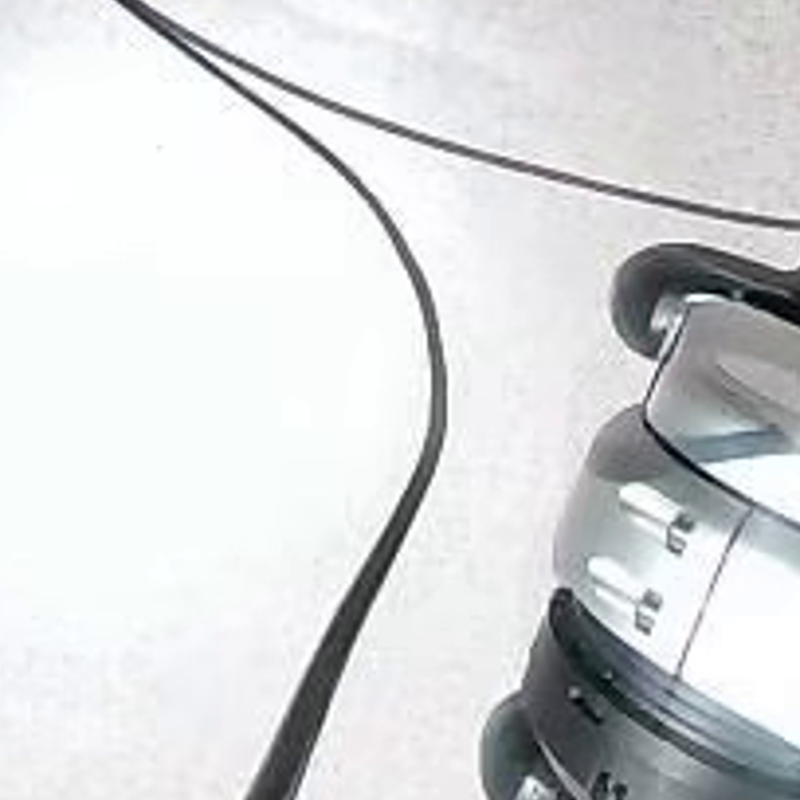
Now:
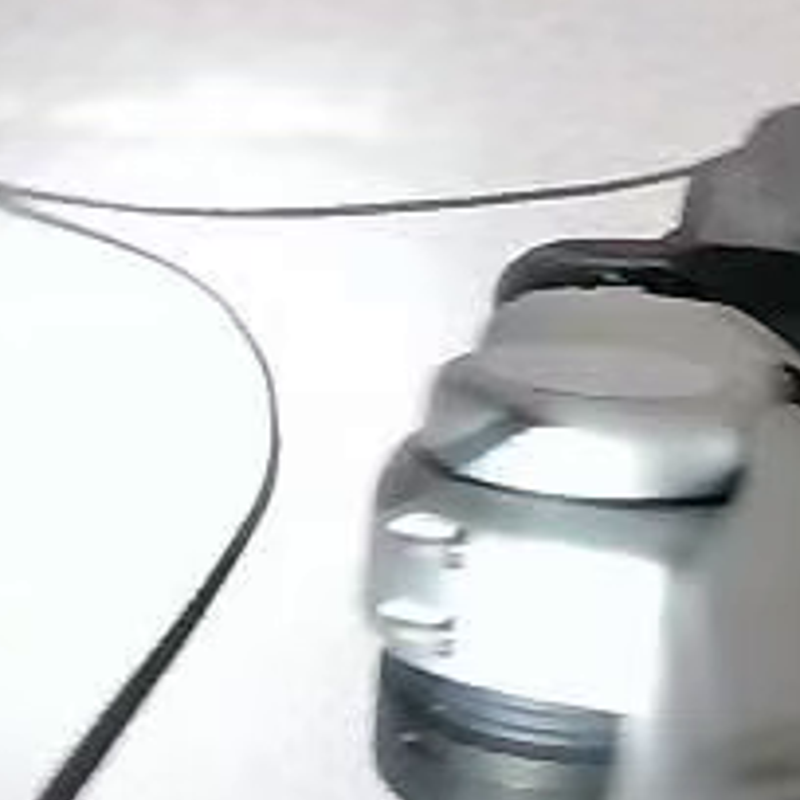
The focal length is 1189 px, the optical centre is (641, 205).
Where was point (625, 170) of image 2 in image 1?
[779, 198]
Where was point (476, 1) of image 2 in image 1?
out of view
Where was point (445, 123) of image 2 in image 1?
[622, 102]
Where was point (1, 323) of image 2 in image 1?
[153, 161]
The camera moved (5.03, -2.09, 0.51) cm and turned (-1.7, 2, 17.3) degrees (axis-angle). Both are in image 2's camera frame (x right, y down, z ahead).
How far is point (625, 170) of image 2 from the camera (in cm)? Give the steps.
Match in image 1: (779, 198)
Lens distortion: small
Corrected for the turn = (779, 198) rotated by (1.7, -2, -17.3) degrees = (724, 129)
Disparity in x = 724 - 625 = 99 px
Pixels from centre = 724 - 641 = 83 px
Depth = (focal length × move right - pixels from centre × move ahead) / disparity = (1189 × 5.03 - 83 × 0.51) / 99 = (5980.67 - 42.33) / 99 = 5938.34 / 99 = 60.0 cm
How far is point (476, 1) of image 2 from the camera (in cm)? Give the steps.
Match in image 1: out of view, so can't triangulate
Depth by eye ≈ 59.7 cm
